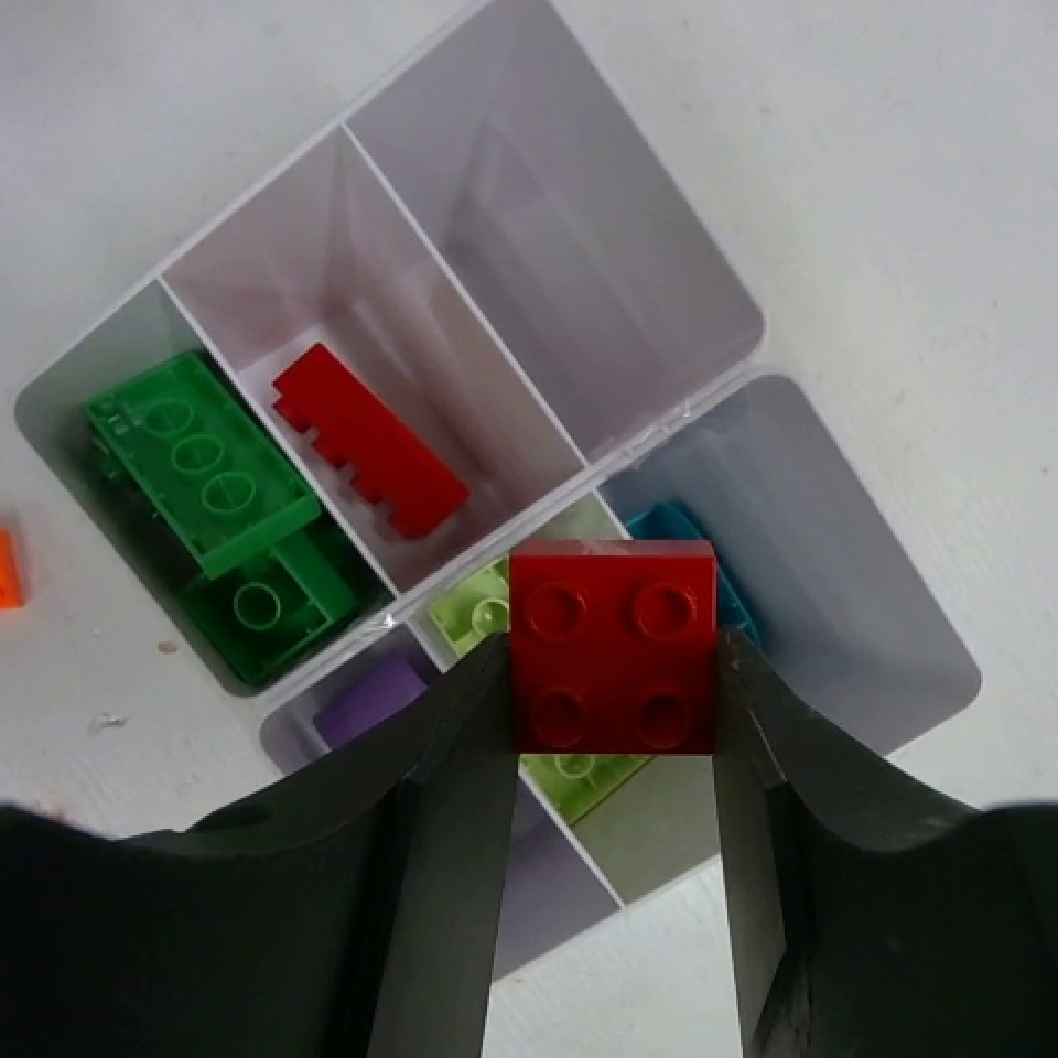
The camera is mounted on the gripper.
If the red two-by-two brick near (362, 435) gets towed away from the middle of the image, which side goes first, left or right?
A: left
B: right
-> A
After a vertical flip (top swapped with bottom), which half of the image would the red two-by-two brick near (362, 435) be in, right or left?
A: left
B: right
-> A
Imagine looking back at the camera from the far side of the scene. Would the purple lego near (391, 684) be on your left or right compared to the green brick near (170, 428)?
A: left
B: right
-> A
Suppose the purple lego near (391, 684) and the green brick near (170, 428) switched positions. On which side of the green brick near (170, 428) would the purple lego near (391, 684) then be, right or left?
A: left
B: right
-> A
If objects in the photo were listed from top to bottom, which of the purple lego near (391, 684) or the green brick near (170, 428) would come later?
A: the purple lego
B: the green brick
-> A
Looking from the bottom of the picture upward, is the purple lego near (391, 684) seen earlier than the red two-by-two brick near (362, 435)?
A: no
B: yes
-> B
